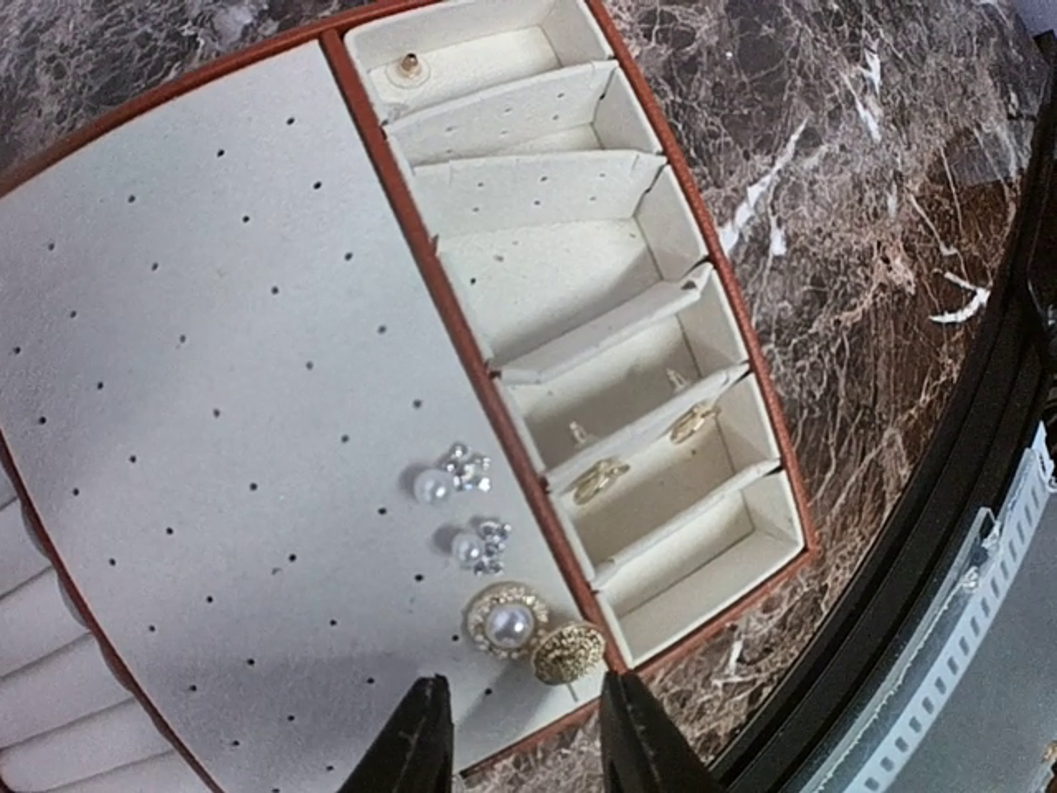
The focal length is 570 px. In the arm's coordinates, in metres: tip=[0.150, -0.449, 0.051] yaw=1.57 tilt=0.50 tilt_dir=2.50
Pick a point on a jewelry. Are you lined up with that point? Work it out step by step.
Jewelry: pixel (507, 615)
Where the gripper would land: (507, 668)
Offset right in the image ≈ 0.000 m
Offset up in the image ≈ 0.013 m
Image right, in the arm's axes = (cos(yaw), sin(yaw)) = (cos(1.57), sin(1.57)) = (0.001, 1.000)
Image up, in the arm's axes = (-sin(yaw), cos(yaw)) = (-1.000, 0.001)
Move = offset right · image right + offset up · image up = 0.000 · (0.001, 1.000) + 0.013 · (-1.000, 0.001) = (-0.013, 0.000) m
Target = tip + move = (0.150, -0.449) + (-0.013, 0.000) = (0.137, -0.449) m
Distance to move = √((-0.013)² + 0.000²) = 0.013 m
Lined up (within 0.02 m)? 0.013 < 0.02, so yes
